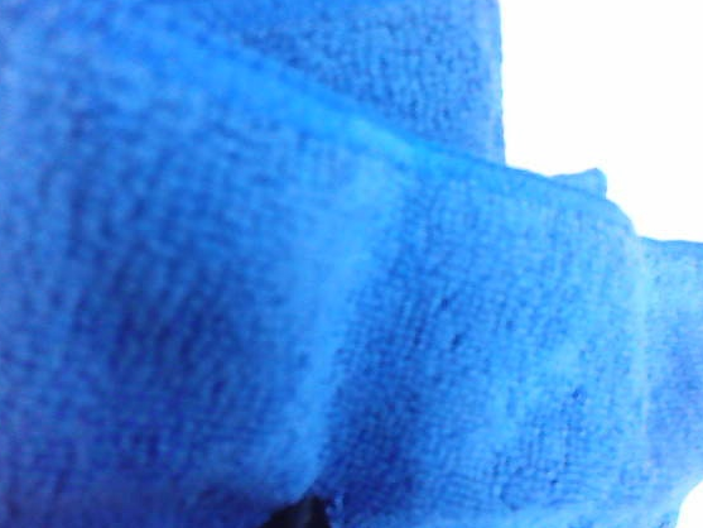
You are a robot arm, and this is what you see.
> Is the separation between point [443, 389] and the camera under 4 cm? Write 1 for yes and 0 for no.
0
> Is it the case that point [489, 433] is closer to the camera than point [576, 96]? Write 1 for yes and 0 for no.
1
> Point [49, 210] and point [428, 245]: which is further from the camera?
point [428, 245]
> What's the camera's distance to point [70, 441]? [centimetres]
6.9 cm
> Estimate how far from the lens point [596, 154] is. [centimetres]
13.5 cm
> How far do you reckon point [489, 433] is from point [49, 210]? [centimetres]
7.9 cm
